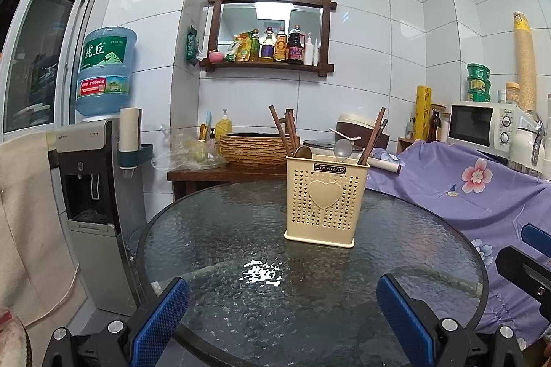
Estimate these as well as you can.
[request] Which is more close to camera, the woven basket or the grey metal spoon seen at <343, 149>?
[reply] The grey metal spoon.
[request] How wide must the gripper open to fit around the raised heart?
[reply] 5.7 centimetres.
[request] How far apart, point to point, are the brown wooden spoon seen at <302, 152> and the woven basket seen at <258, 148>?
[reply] 56.3 centimetres.
